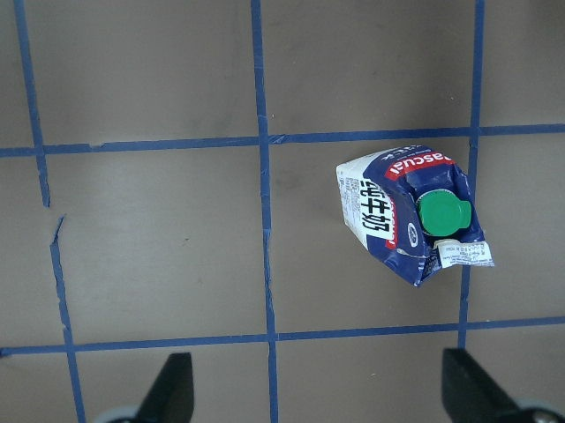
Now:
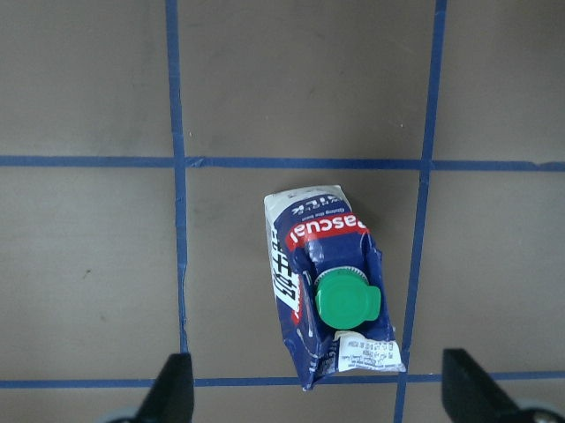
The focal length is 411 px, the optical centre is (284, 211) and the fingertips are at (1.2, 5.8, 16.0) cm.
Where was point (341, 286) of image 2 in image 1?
[439, 202]
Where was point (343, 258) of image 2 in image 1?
[437, 183]
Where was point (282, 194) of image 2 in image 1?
[354, 160]
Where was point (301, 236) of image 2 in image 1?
[401, 169]
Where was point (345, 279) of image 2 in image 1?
[442, 196]
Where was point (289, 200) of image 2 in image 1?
[371, 157]
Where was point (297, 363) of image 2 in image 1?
[403, 272]
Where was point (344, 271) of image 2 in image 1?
[439, 192]
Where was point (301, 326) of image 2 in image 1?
[400, 245]
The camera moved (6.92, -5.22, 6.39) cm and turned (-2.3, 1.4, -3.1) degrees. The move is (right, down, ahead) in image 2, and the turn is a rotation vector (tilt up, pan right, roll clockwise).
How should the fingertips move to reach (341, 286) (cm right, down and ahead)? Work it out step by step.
In image 1: (439, 202)
Lens distortion: small
With the camera's turn undone = (439, 202) rotated by (2.3, -1.4, 3.1) degrees = (429, 194)
Disparity in y = 194 - 286 = -92 px
Pixels from centre = 194 - 211 = -17 px
Depth = (focal length * move down - pixels from centre * move ahead) / disparity = (411 * (-5.22) - (-17) * 6.39) / (-92) = (-2145.42 - (-108.63)) / (-92) = -2036.79 / (-92) = 22.1 cm
Right of the camera = (x - centre x) * depth / focal length = (341 - 284) * 22.1 / 411 = 3.1 cm
Down from the camera = (y - centre y) * depth / focal length = (286 - 211) * 22.1 / 411 = 4.0 cm
Offset = (right, down, depth) - fingertips = (3.1, 4.0, 22.1) - (1.2, 5.8, 16.0) = (1.9, -1.8, 6.1) cm
If I closed now, would that point be between the fingertips? no
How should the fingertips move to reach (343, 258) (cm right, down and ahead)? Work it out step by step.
In image 1: (437, 183)
Lens distortion: small
With the camera's turn undone = (437, 183) rotated by (2.3, -1.4, 3.1) degrees = (428, 175)
Disparity in x = 428 - 343 = 85 px
Pixels from centre = 428 - 284 = 144 px
Depth = (focal length * move right - pixels from centre * move ahead) / disparity = (411 * 6.92 - 144 * 6.39) / 85 = (2844.12 - 920.16) / 85 = 1923.96 / 85 = 22.6 cm
Right of the camera = (x - centre x) * depth / focal length = (343 - 284) * 22.6 / 411 = 3.2 cm
Down from the camera = (y - centre y) * depth / focal length = (258 - 211) * 22.6 / 411 = 2.6 cm
Offset = (right, down, depth) - fingertips = (3.2, 2.6, 22.6) - (1.2, 5.8, 16.0) = (2.0, -3.2, 6.6) cm
If I closed now, would that point be between the fingertips? no
